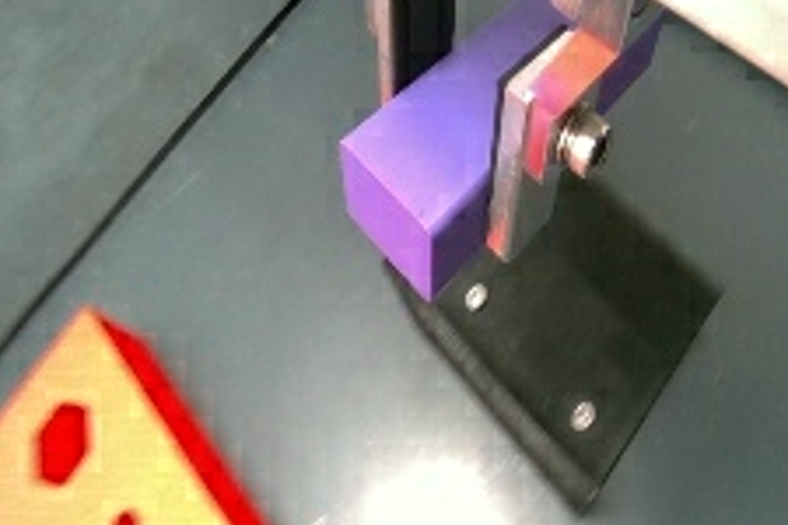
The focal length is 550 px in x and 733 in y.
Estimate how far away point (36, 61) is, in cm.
35.2
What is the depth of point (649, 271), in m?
0.279
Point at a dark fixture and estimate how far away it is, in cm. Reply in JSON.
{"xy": [572, 355], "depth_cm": 29.5}
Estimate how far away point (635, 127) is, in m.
0.333
